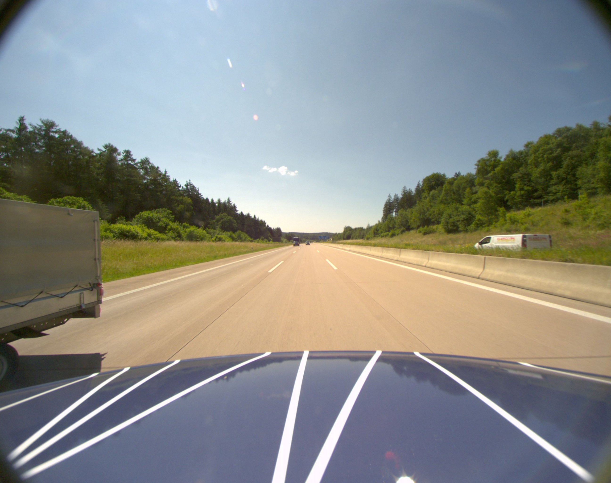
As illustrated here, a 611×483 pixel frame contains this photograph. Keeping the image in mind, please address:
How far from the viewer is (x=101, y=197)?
2100 inches

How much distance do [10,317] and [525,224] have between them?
5140 cm

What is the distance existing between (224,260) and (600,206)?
49461 mm

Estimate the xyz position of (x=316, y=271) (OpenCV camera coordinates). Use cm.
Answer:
(54, 147, 1134)

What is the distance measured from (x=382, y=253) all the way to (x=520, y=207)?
49.1 m

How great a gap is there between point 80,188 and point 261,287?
7194 cm

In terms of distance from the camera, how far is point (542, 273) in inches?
224

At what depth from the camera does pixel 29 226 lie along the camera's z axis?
8.24ft

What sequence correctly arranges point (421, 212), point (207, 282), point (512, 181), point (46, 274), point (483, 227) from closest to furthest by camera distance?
point (46, 274) → point (207, 282) → point (483, 227) → point (512, 181) → point (421, 212)

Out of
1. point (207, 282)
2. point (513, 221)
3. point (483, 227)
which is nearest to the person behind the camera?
point (207, 282)

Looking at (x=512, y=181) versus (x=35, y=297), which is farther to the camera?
(x=512, y=181)

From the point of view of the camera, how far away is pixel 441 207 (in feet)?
216

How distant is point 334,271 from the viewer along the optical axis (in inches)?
437

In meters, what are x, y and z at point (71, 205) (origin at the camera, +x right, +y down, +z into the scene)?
(-34.91, -5.64, 31.79)

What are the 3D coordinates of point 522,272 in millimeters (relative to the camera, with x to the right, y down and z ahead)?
(6285, 836, 6258)

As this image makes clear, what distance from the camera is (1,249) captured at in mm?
2296

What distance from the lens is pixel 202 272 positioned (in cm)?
1248

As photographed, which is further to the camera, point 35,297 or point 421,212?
point 421,212

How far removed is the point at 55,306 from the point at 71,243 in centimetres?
85

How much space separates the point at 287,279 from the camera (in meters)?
9.42

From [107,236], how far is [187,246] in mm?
24809

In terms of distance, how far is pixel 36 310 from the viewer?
8.38 ft

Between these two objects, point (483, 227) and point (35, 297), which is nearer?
point (35, 297)
